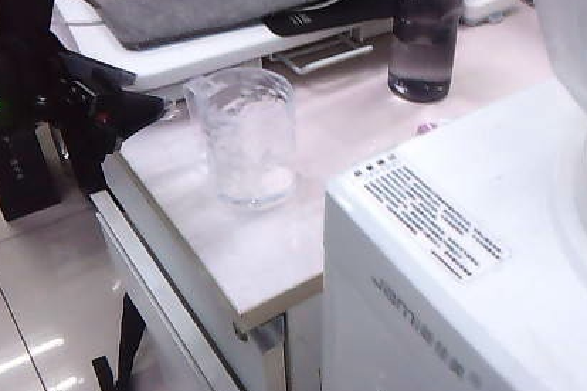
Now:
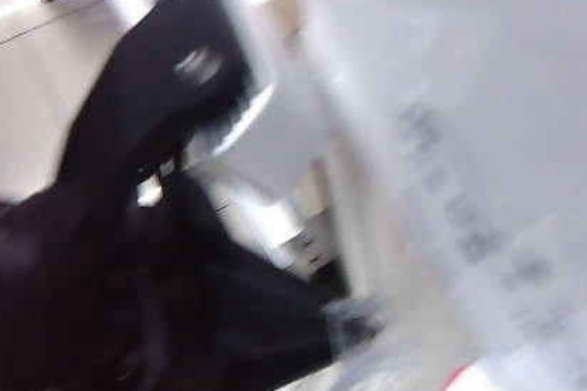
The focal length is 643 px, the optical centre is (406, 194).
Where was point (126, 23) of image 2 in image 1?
[131, 271]
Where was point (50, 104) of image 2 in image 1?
[4, 314]
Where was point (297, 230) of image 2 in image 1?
out of view
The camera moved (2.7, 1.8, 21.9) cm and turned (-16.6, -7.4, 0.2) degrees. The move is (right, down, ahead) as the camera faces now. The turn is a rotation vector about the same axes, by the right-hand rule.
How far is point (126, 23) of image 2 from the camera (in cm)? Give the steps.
Same point in image 1: (131, 271)
Lens distortion: small
With the camera's turn undone = (131, 271) rotated by (16.6, 7.4, -0.2) degrees = (223, 85)
Parallax in x = 223 − 126 = 97 px
Pixels from centre = 223 − 406 = -183 px
Depth = (focal length × move right − pixels from centre × move ahead) ÷ parallax = (643 × 2.7 − (-183) × 21.9) ÷ 97 = (1736.1 − (-4007.7)) ÷ 97 = 5743.8 ÷ 97 = 59.2 cm
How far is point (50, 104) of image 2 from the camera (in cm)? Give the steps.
Same point in image 1: (4, 314)
Lens distortion: small
With the camera's turn undone = (4, 314) rotated by (16.6, 7.4, -0.2) degrees = (115, 125)
Parallax in x = 115 − 50 = 65 px
Pixels from centre = 115 − 406 = -291 px
Depth = (focal length × move right − pixels from centre × move ahead) ÷ parallax = (643 × 2.7 − (-291) × 21.9) ÷ 65 = (1736.1 − (-6372.9)) ÷ 65 = 8109 ÷ 65 = 124.8 cm
